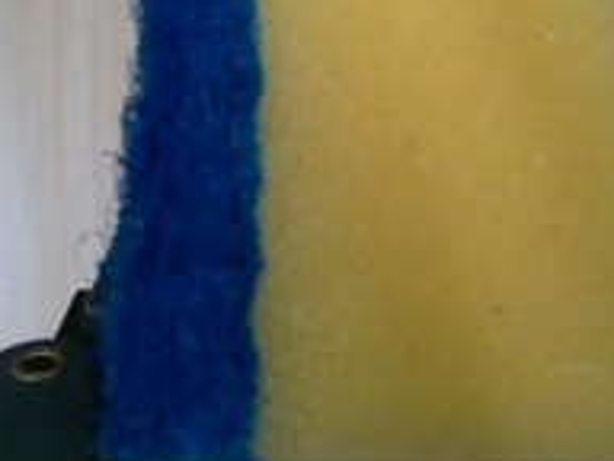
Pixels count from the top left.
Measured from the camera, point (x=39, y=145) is 25.1 cm away.
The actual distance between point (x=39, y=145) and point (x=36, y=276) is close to 5.1 cm.
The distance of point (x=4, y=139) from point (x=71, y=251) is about 5.3 cm.
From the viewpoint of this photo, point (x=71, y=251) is 23.9 cm away.
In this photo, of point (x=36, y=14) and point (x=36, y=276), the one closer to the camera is point (x=36, y=276).
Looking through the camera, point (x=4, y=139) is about 25.0 cm away.
